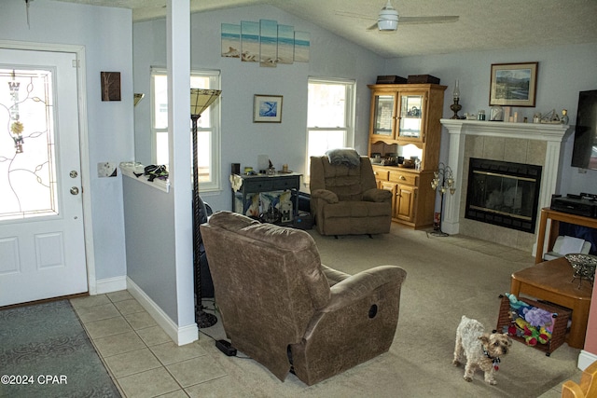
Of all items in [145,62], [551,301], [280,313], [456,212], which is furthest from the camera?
[456,212]

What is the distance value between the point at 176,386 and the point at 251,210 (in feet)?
12.5

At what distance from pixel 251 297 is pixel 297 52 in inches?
184

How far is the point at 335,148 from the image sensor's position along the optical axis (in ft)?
23.2

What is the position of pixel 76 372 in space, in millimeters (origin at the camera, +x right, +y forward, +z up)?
(-1372, 3076, -1070)

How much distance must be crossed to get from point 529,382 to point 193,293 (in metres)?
2.27

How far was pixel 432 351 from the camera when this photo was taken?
3.47m

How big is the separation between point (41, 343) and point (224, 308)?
131cm

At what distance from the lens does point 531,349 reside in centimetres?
359

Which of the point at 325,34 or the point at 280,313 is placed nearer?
the point at 280,313

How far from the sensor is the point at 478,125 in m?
6.39

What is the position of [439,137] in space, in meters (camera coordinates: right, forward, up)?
(1.99, 7.04, 0.87)

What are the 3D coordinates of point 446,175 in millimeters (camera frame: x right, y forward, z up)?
(2065, 6965, 326)

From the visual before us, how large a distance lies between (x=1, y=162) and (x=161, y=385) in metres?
2.20

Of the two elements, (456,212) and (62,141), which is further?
(456,212)

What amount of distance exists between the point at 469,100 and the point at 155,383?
539cm

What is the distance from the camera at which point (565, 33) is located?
17.3ft

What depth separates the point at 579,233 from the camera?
540 centimetres

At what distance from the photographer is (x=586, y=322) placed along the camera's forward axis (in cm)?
352

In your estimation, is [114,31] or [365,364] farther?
[114,31]

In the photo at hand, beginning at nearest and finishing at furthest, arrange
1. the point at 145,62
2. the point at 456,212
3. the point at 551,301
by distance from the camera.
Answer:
the point at 551,301
the point at 145,62
the point at 456,212

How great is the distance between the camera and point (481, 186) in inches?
257

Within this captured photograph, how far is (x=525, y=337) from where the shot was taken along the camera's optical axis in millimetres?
3646
